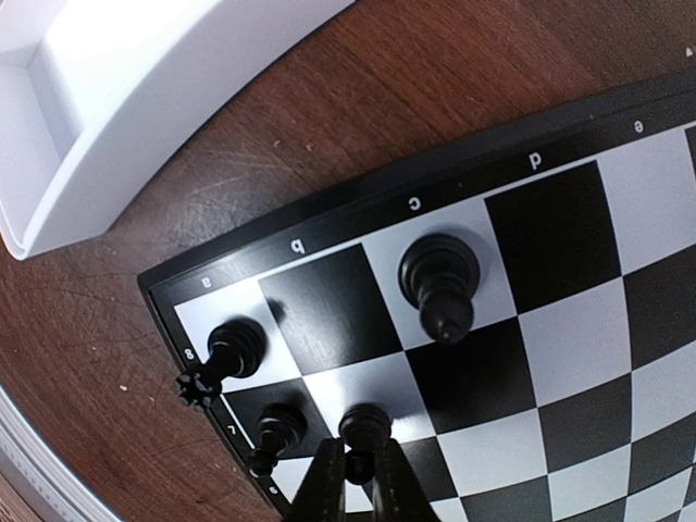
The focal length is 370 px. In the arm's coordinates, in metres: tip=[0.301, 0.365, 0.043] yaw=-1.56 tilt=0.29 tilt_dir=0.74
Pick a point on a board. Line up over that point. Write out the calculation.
Board: pixel (557, 415)
Where the gripper would land: (359, 455)
Offset right in the image ≈ 0.058 m
Offset up in the image ≈ 0.005 m
Image right, in the arm's axes = (cos(yaw), sin(yaw)) = (cos(-1.56), sin(-1.56)) = (0.011, -1.000)
Image up, in the arm's axes = (-sin(yaw), cos(yaw)) = (1.000, 0.011)
Move = offset right * image right + offset up * image up = 0.058 * (0.011, -1.000) + 0.005 * (1.000, 0.011) = (0.006, -0.058) m
Target = tip + move = (0.301, 0.365) + (0.006, -0.058) = (0.307, 0.307) m
Length of the move = sqrt(0.006^2 + (-0.058)^2) = 0.058 m
Lined up to begin with (within 0.02 m)? 0.058 >= 0.02, so no
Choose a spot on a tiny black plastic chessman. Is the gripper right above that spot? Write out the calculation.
Tiny black plastic chessman: pixel (237, 342)
Where the gripper would land: (359, 455)
Offset right in the image ≈ -0.035 m
Offset up in the image ≈ 0.029 m
Image right, in the arm's axes = (cos(yaw), sin(yaw)) = (cos(-1.56), sin(-1.56)) = (0.011, -1.000)
Image up, in the arm's axes = (-sin(yaw), cos(yaw)) = (1.000, 0.011)
Move = offset right * image right + offset up * image up = -0.035 * (0.011, -1.000) + 0.029 * (1.000, 0.011) = (0.029, 0.035) m
Target = tip + move = (0.301, 0.365) + (0.029, 0.035) = (0.330, 0.400) m
Length of the move = sqrt(0.029^2 + 0.035^2) = 0.045 m
Lined up (within 0.02 m)? 0.045 >= 0.02, so no
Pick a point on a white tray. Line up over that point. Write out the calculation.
White tray: pixel (88, 59)
Where the gripper would land: (359, 455)
Offset right in the image ≈ -0.113 m
Offset up in the image ≈ 0.131 m
Image right, in the arm's axes = (cos(yaw), sin(yaw)) = (cos(-1.56), sin(-1.56)) = (0.011, -1.000)
Image up, in the arm's axes = (-sin(yaw), cos(yaw)) = (1.000, 0.011)
Move = offset right * image right + offset up * image up = -0.113 * (0.011, -1.000) + 0.131 * (1.000, 0.011) = (0.130, 0.114) m
Target = tip + move = (0.301, 0.365) + (0.130, 0.114) = (0.431, 0.479) m
Length of the move = sqrt(0.130^2 + 0.114^2) = 0.173 m
Lined up to begin with (within 0.02 m)? 0.173 >= 0.02, so no
